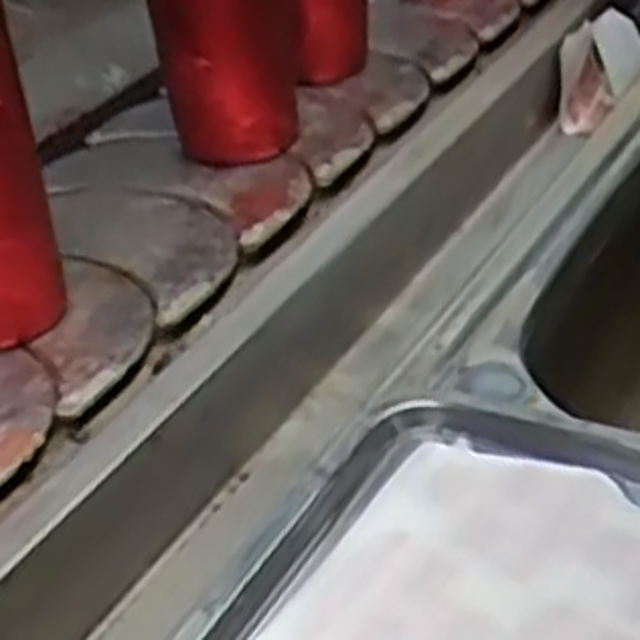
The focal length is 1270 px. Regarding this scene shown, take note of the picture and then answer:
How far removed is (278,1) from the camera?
2.571 feet

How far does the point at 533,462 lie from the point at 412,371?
98mm

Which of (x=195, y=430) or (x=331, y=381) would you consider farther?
(x=331, y=381)

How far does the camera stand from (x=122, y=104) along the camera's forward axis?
84.8 cm

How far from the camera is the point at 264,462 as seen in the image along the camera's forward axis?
0.643 m

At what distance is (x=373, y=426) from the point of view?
1.862 feet

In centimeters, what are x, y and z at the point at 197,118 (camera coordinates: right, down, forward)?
(-7.2, -11.9, 77.5)

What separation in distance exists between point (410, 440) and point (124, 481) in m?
0.128

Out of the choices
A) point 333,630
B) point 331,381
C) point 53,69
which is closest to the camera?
point 333,630

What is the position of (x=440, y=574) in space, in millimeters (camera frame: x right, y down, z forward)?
(48, 103, 503)

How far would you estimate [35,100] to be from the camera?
2.782 ft

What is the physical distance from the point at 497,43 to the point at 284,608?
0.534 m

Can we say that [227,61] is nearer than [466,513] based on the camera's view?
No

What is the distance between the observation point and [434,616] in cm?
48.6

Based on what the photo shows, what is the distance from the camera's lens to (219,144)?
0.777 meters

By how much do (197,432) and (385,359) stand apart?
0.157 metres

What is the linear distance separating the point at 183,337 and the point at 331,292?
3.56 inches

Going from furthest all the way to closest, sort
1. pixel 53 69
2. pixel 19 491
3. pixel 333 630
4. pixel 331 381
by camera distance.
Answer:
pixel 53 69 > pixel 331 381 > pixel 19 491 > pixel 333 630

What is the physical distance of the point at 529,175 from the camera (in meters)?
0.895

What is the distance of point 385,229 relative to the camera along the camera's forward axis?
2.393 ft

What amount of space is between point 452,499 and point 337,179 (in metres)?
0.270

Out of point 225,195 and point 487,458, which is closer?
point 487,458

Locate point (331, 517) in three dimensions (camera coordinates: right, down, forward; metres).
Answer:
(0.005, 0.083, 0.528)
